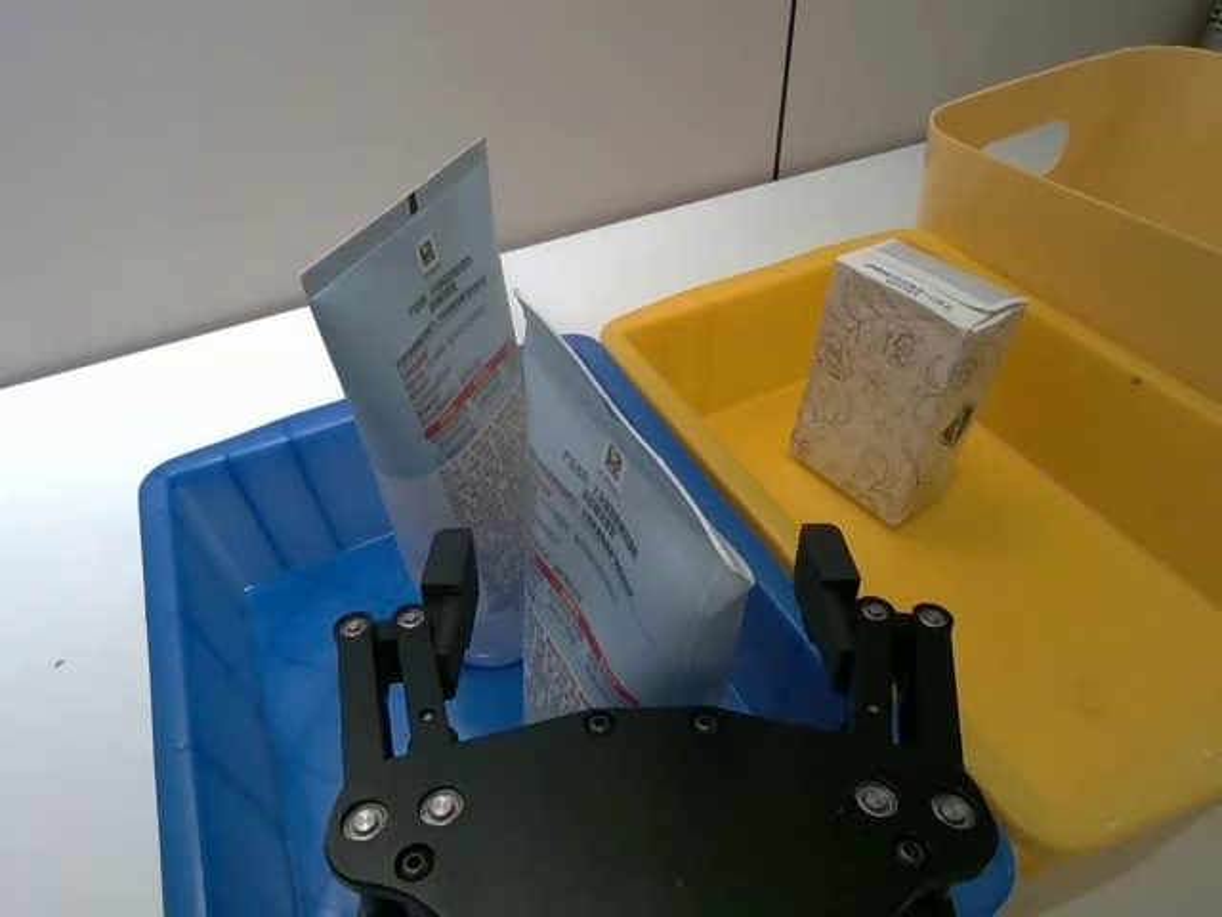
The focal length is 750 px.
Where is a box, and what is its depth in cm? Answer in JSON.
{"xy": [913, 333], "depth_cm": 26.0}
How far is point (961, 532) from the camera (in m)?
0.31
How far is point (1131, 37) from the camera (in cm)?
66.4
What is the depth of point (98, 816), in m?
0.24
